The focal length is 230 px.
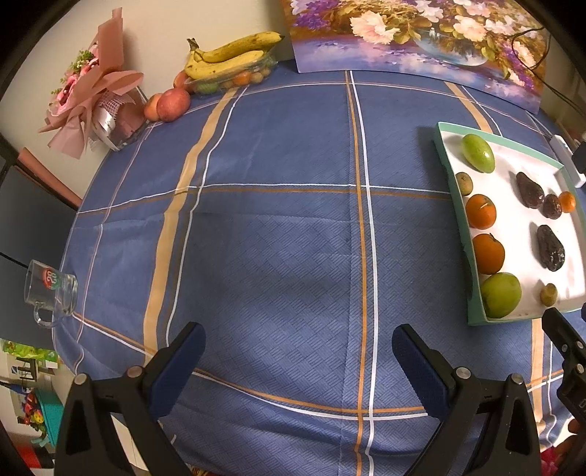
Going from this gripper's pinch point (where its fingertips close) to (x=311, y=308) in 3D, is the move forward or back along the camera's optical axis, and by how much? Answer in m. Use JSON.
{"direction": "forward", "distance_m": 0.057}

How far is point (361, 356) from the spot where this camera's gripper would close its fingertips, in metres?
0.078

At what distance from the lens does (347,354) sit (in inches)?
6.61

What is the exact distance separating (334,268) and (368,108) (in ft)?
0.773

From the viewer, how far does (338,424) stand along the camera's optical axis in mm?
144

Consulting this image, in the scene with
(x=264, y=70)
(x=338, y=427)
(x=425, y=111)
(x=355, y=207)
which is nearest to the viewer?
(x=338, y=427)

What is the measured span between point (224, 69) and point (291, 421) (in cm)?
52.8

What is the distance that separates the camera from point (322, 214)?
0.707 feet

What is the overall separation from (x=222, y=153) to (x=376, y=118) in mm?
214

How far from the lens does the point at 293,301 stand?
0.631 ft

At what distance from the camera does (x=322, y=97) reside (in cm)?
27.9

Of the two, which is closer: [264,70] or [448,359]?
[448,359]

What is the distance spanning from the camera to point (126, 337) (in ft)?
0.694

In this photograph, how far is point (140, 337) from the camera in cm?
20.8

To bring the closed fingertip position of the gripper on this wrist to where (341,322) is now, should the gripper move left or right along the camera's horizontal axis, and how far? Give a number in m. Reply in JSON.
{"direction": "right", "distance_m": 0.038}

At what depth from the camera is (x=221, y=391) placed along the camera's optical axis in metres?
0.173

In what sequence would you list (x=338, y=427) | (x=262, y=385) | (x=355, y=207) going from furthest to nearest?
(x=355, y=207) > (x=262, y=385) > (x=338, y=427)

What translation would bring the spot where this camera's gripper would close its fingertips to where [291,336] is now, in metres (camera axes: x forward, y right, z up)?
(0.052, -0.004, -0.033)

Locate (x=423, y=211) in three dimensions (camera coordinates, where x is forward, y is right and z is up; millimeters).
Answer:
(196, 128, 45)

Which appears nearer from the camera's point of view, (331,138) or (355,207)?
(355,207)

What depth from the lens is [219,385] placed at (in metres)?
0.175

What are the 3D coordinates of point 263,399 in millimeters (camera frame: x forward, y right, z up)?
(165, -28, -123)

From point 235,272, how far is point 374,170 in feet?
0.592

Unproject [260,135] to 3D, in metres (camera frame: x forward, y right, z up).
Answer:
(0.273, -0.048, 0.165)

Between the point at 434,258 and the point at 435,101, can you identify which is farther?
the point at 435,101

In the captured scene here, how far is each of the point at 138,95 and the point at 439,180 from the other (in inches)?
24.65

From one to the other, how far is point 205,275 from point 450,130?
336 mm
